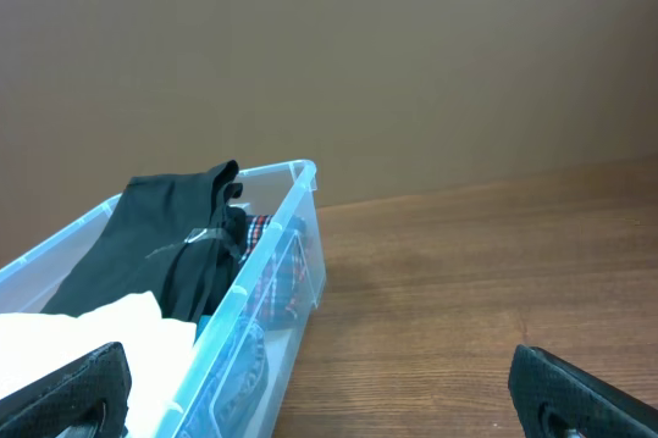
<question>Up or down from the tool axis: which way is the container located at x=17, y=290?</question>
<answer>down</answer>
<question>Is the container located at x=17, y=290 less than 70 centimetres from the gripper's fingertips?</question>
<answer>yes</answer>
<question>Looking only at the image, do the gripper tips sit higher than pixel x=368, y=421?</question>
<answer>yes</answer>
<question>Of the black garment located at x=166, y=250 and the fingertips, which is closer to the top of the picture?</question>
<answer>the black garment located at x=166, y=250</answer>
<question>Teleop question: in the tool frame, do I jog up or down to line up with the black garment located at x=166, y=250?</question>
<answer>down</answer>
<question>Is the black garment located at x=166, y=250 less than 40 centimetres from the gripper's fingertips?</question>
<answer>yes</answer>
